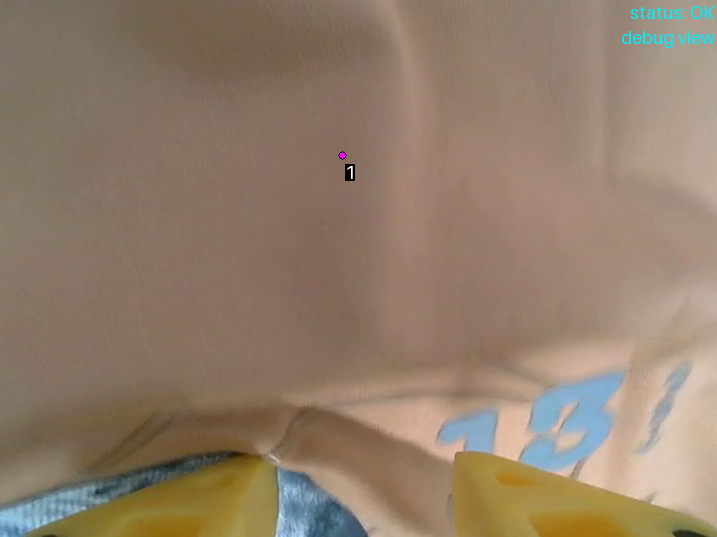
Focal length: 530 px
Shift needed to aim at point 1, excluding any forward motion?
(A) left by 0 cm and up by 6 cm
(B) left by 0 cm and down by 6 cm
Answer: (A)
